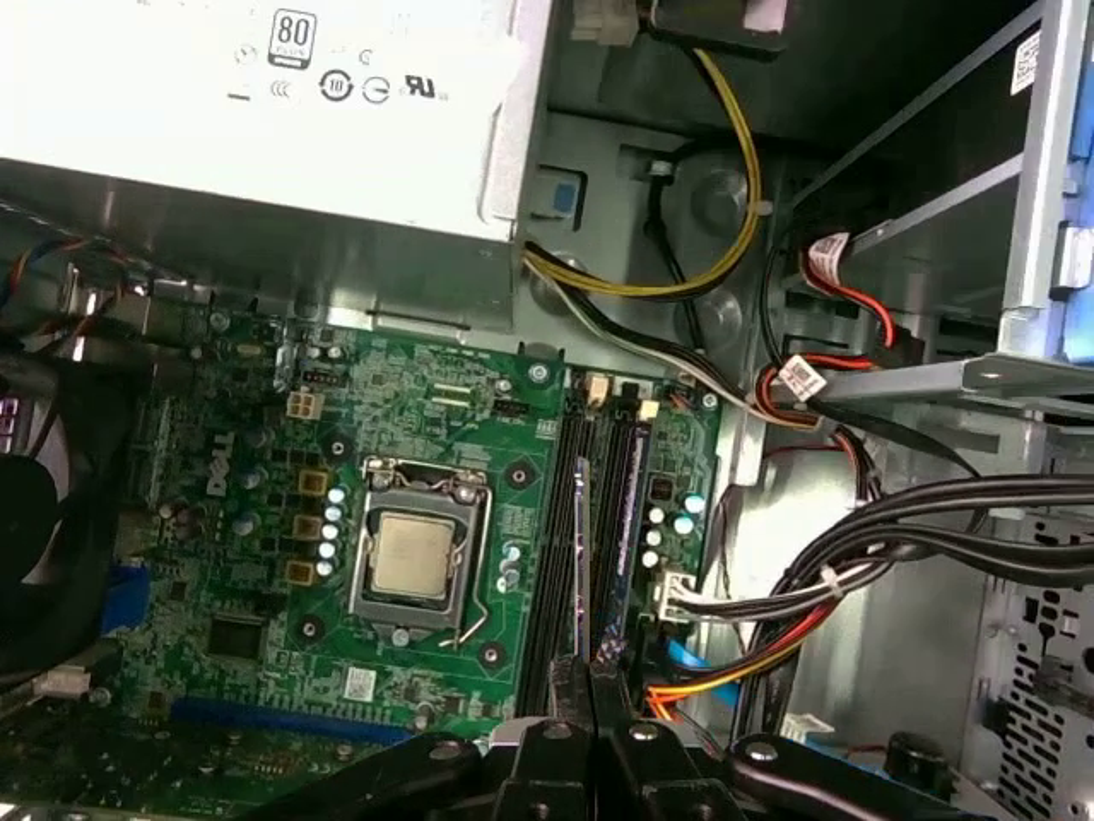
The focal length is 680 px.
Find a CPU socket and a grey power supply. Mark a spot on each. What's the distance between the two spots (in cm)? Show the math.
CPU socket: at (412, 555), depth ≈ 27.4 cm
Grey power supply: at (258, 103), depth ≈ 13.8 cm
Difference in the image plane ≈ 12.0 cm
Depth difference = 27.4 - 13.8 = 13.6 cm
Total distance = sqrt(difference in the image plane^2 + depth difference^2) = sqrt(12.0^2 + 13.6^2) = 18.1 cm
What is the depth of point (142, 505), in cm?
27.3
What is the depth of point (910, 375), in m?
0.17
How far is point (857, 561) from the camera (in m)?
0.23
